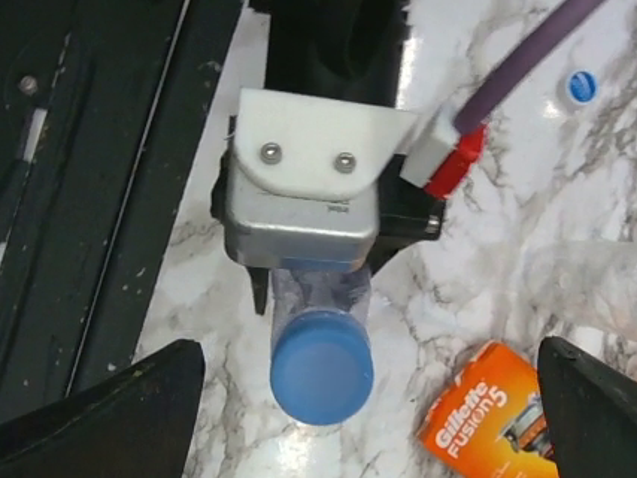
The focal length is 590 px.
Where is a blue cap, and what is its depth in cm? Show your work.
Position in the image: (322, 369)
Edge pixels: (322, 311), (322, 424)
Span in pixels = 424 − 311 = 113 px
Actual span ≈ 3.6 cm
Distance from the camera = focal length × actual span ÷ span in pixels = 590 × 3.6 ÷ 113 = 18.8 cm
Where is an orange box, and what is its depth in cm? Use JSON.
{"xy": [485, 427], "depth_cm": 45.6}
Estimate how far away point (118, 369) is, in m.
0.42
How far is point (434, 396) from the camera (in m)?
0.47
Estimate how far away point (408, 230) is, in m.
0.17
